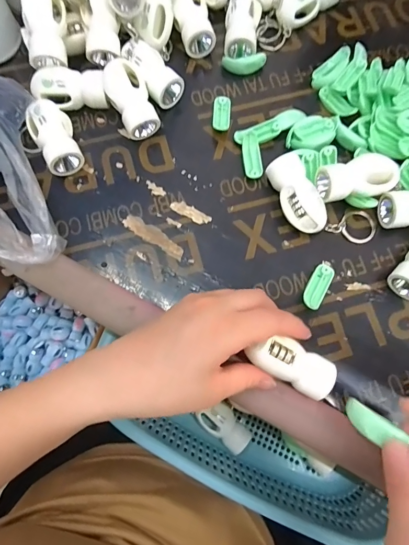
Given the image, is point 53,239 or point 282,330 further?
point 53,239

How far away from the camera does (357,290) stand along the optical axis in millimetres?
290

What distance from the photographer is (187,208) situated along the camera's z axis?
1.000 ft

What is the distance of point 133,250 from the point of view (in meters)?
0.293

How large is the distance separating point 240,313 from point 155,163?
6.74 inches

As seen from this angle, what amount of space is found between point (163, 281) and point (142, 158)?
11.6 centimetres

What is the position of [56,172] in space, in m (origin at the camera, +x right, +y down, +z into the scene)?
(-0.128, -0.086, 0.299)

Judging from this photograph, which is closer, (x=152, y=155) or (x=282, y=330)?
(x=282, y=330)

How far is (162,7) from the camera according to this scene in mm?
314

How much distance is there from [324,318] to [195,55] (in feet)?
0.910

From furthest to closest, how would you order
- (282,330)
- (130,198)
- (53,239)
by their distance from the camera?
(130,198), (53,239), (282,330)

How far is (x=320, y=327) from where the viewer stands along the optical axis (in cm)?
28.1

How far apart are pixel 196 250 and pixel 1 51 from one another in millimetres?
266

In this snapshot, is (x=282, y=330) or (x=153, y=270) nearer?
(x=282, y=330)

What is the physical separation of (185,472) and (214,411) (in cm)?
7.5

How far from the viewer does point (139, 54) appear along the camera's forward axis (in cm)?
30.8

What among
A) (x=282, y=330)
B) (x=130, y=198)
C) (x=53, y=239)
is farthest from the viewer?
(x=130, y=198)

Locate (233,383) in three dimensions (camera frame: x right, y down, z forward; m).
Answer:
(0.019, 0.073, 0.230)

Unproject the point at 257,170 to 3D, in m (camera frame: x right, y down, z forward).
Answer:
(0.047, -0.091, 0.307)

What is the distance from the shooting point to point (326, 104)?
0.326 metres

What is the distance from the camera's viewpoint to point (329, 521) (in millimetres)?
326

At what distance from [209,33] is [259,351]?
29.1 cm

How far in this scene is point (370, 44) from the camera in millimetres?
353
